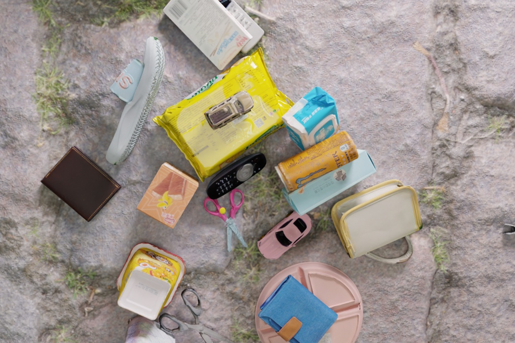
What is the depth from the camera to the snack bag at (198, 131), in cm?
83.4
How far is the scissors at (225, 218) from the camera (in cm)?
88.1
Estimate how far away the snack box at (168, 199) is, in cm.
82.6
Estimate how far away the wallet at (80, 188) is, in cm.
85.0
